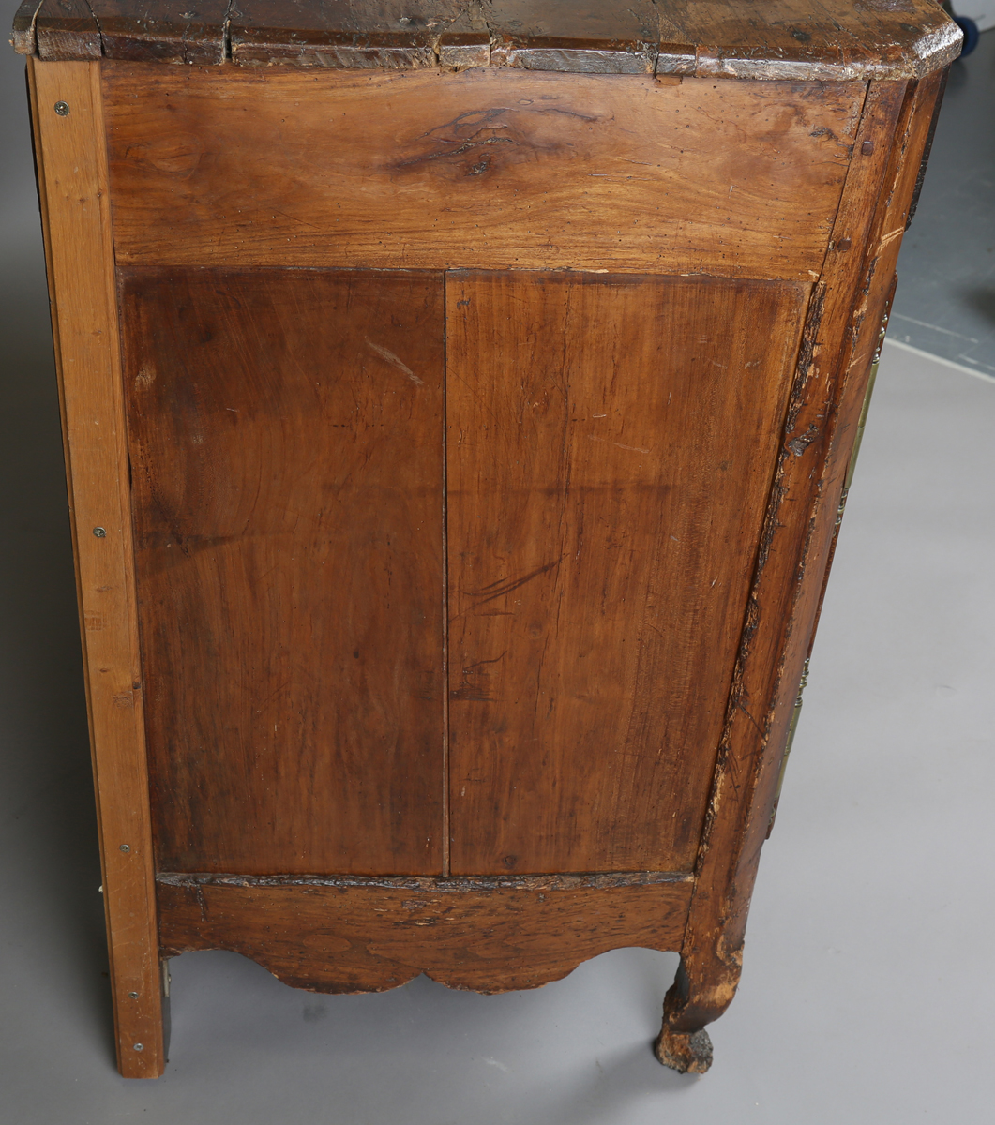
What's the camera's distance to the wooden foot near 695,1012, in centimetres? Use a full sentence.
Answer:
The z-distance from the camera to the wooden foot near 695,1012 is 183 centimeters.
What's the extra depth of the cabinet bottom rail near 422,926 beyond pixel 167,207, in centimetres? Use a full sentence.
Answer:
Measured from the camera, the cabinet bottom rail near 422,926 sits behind pixel 167,207 by 34 centimeters.
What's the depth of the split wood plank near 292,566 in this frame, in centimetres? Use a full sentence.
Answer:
The depth at the split wood plank near 292,566 is 155 centimeters.
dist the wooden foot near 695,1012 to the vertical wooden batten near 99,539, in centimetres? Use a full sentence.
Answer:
The distance of the wooden foot near 695,1012 from the vertical wooden batten near 99,539 is about 75 centimeters.
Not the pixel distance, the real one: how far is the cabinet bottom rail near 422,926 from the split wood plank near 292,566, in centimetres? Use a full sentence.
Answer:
Between the cabinet bottom rail near 422,926 and the split wood plank near 292,566, the distance is 39 centimeters.
